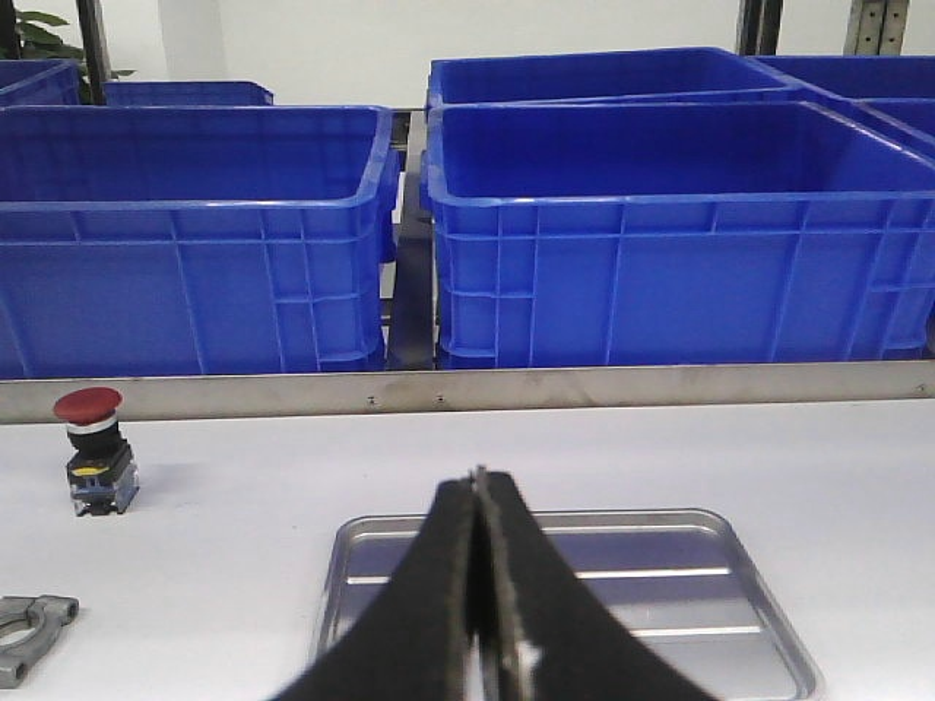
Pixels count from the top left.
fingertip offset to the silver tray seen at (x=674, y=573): right 11.5 cm; down 19.6 cm; forward 23.1 cm
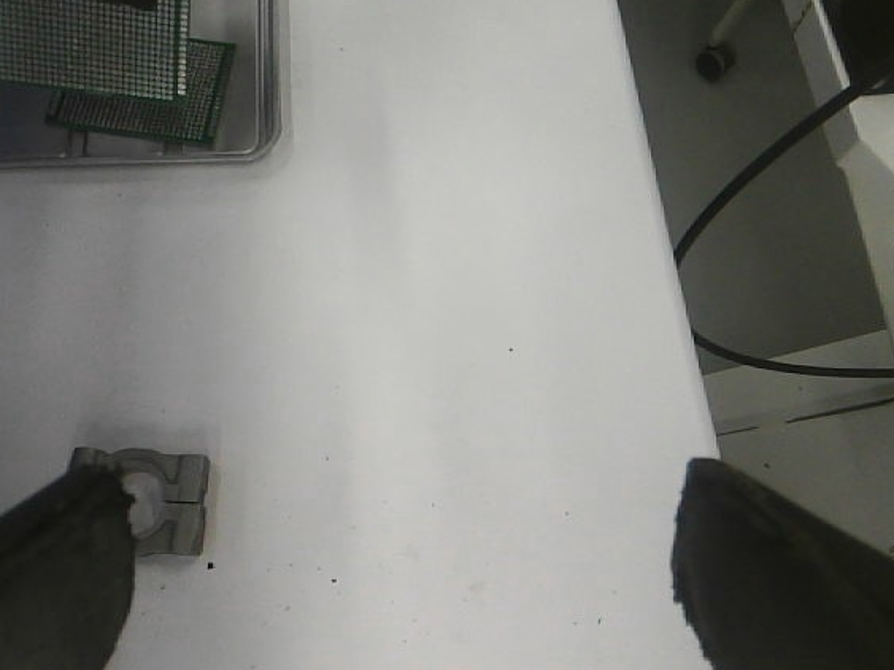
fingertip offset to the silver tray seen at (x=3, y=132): left 18.3 cm; up 3.2 cm; forward 29.5 cm
